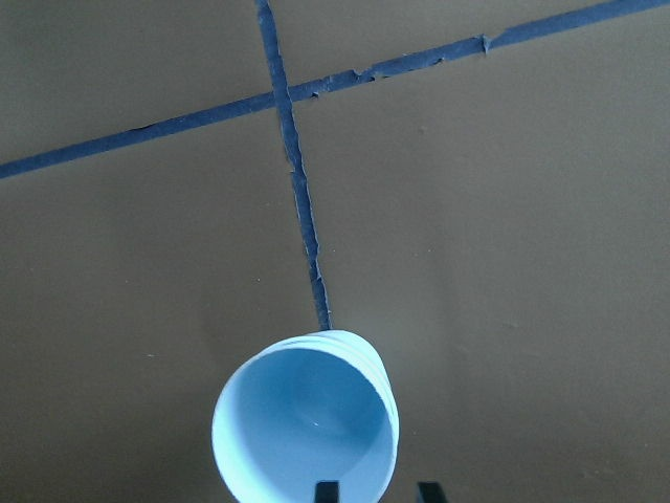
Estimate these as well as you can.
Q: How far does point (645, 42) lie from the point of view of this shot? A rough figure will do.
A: approximately 27 cm
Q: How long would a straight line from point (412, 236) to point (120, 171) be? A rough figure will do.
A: approximately 20 cm
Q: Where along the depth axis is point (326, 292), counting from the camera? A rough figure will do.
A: approximately 30 cm
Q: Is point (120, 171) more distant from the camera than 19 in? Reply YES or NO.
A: NO
